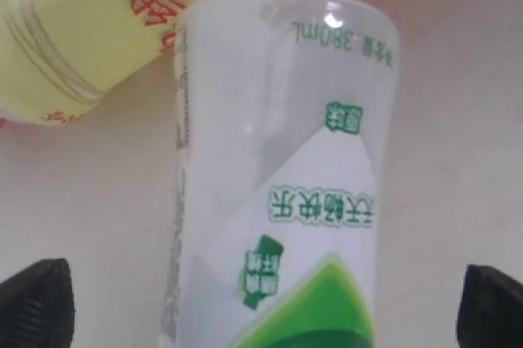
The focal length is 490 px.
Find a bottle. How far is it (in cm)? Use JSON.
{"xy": [267, 339], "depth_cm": 10.9}
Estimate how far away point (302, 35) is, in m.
0.116
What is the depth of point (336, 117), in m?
0.118
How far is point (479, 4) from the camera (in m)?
0.168
